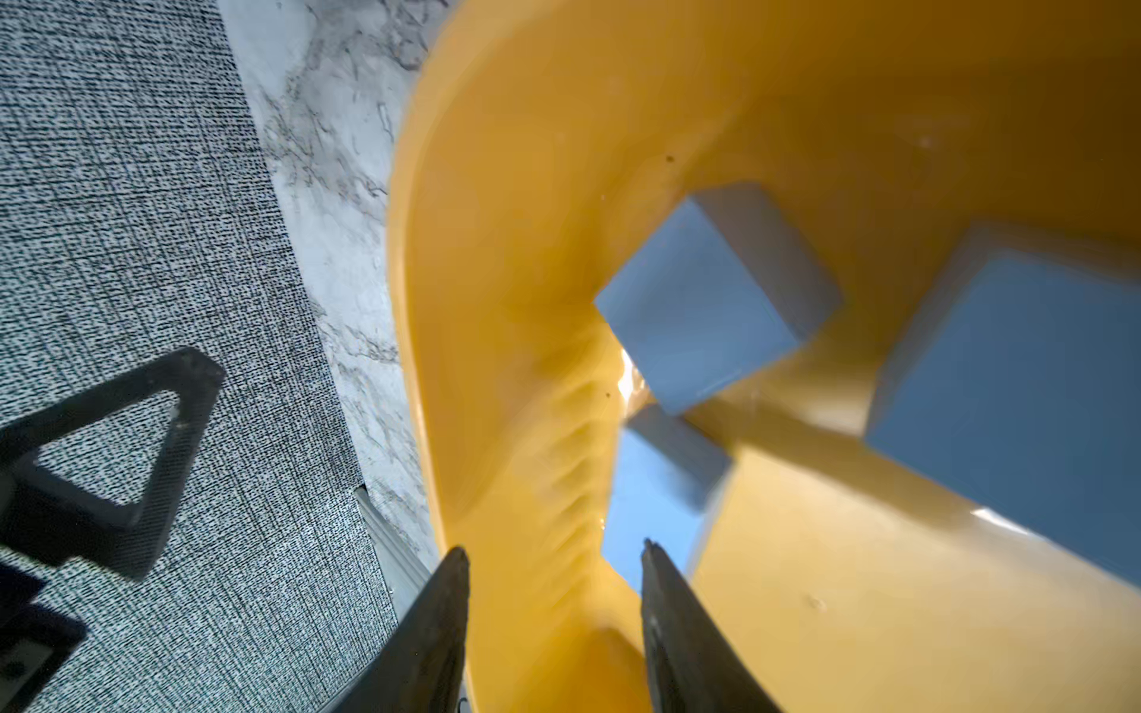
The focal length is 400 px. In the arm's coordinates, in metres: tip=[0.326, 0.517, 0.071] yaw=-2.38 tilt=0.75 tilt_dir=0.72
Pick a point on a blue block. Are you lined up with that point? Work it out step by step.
Blue block: at (671, 466)
Where the gripper would land if it went straight down: (633, 496)
Error right in the image ≈ 0.009 m
Error up in the image ≈ 0.015 m
Image right, in the arm's axes = (cos(yaw), sin(yaw)) = (cos(-2.38), sin(-2.38)) = (-0.724, -0.690)
Image up, in the arm's axes = (-sin(yaw), cos(yaw)) = (0.690, -0.724)
Move = error right * image right + error up * image up = 0.009 * (-0.724, -0.690) + 0.015 * (0.690, -0.724) = (0.004, -0.017) m
New position = tip + move = (0.326, 0.517) + (0.004, -0.017) = (0.330, 0.500) m
Distance to move = sqrt(0.004^2 + (-0.017)^2) = 0.017 m
Lined up (within 0.02 m)? 0.017 < 0.02, so yes
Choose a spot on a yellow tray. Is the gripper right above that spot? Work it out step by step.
Yellow tray: at (909, 117)
Where the gripper would land if it went straight down: (633, 496)
Error right in the image ≈ 0.035 m
Error up in the image ≈ 0.091 m
Image right, in the arm's axes = (cos(yaw), sin(yaw)) = (cos(-2.38), sin(-2.38)) = (-0.724, -0.690)
Image up, in the arm's axes = (-sin(yaw), cos(yaw)) = (0.690, -0.724)
Move = error right * image right + error up * image up = 0.035 * (-0.724, -0.690) + 0.091 * (0.690, -0.724) = (0.037, -0.090) m
New position = tip + move = (0.326, 0.517) + (0.037, -0.090) = (0.363, 0.427) m
Distance to move = sqrt(0.037^2 + (-0.090)^2) = 0.097 m
Lined up (within 0.02 m)? 0.097 >= 0.02, so no
